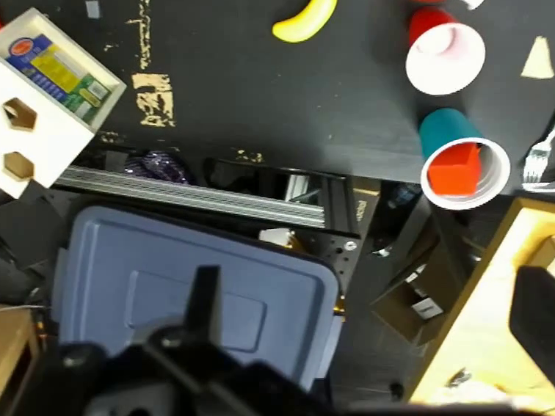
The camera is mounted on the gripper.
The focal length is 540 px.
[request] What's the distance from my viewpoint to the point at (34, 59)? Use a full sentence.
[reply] Measured from the camera, the point at (34, 59) is 60.5 centimetres away.
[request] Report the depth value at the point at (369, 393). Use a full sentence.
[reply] The point at (369, 393) has a depth from the camera of 209.3 centimetres.
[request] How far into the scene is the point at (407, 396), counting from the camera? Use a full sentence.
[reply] The point at (407, 396) lies at roughly 105.0 centimetres from the camera.
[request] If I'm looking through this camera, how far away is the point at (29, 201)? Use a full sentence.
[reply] Along the camera's viewing axis, the point at (29, 201) is 74.8 centimetres out.
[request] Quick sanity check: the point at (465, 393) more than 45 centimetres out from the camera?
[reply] yes
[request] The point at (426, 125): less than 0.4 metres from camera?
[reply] no
